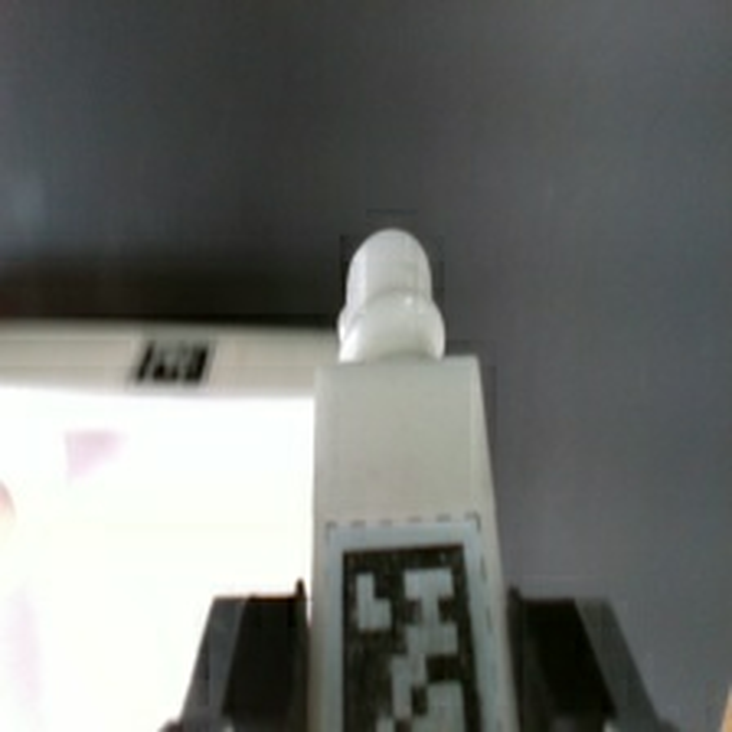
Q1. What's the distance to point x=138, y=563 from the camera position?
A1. It's about 19.8 cm away.

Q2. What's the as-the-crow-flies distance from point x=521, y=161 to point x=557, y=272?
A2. Around 2.9 cm, point to point.

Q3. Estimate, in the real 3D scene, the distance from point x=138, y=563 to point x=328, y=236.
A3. About 10.2 cm, straight-line.

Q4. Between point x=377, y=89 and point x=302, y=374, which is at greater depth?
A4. That would be point x=377, y=89.

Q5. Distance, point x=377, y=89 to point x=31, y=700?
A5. Straight line: 19.0 cm.

